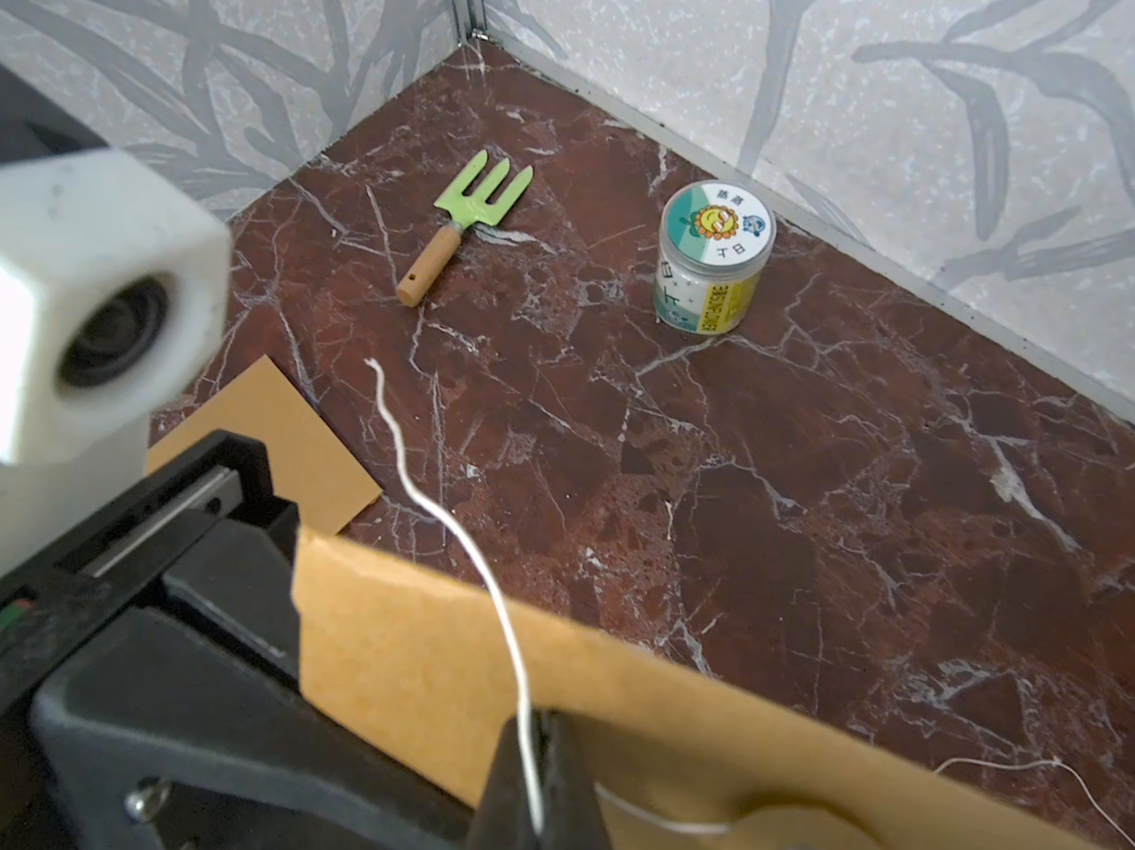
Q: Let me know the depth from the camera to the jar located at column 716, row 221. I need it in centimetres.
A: 45.3 cm
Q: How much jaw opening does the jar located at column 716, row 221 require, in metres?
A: 0.076 m
